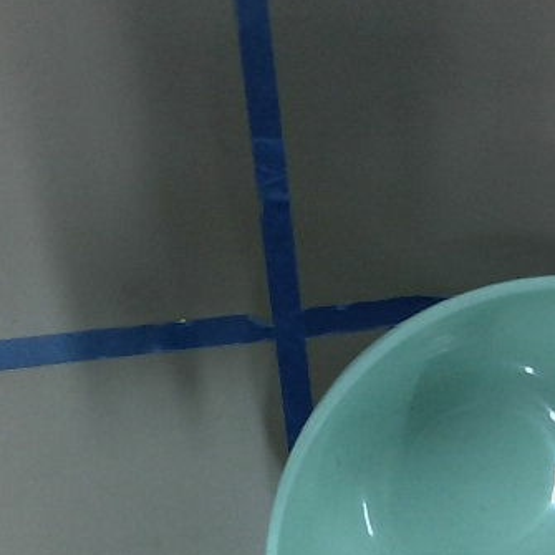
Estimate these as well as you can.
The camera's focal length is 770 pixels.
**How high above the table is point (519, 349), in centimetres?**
1.8 centimeters

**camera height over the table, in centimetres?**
25.1 centimeters

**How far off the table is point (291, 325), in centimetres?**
0.0 centimeters

